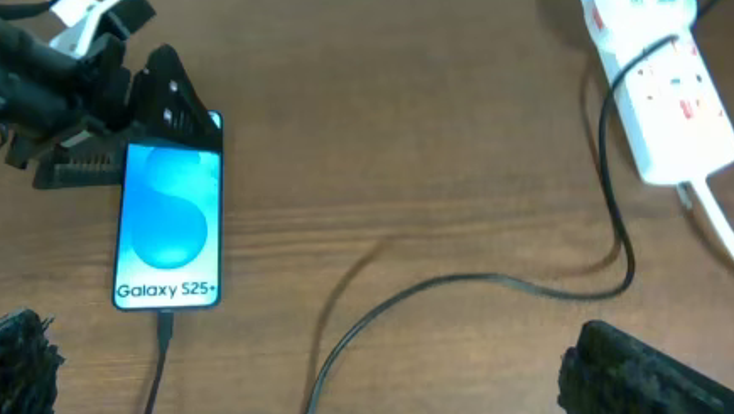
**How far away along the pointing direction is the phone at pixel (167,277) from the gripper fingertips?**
~0.246 m

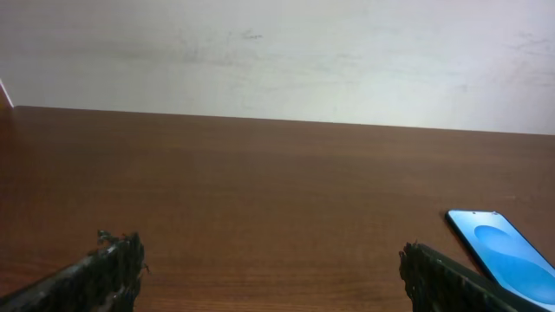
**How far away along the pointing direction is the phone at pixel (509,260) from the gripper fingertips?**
~0.163 m

